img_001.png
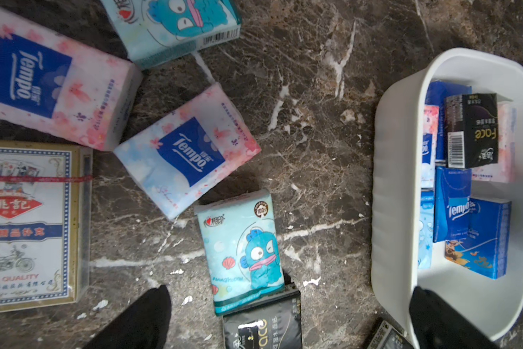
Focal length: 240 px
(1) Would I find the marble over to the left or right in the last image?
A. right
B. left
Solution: A.
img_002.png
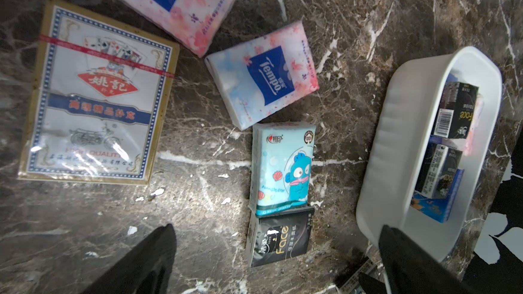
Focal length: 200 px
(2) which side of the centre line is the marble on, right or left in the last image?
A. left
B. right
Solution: B.
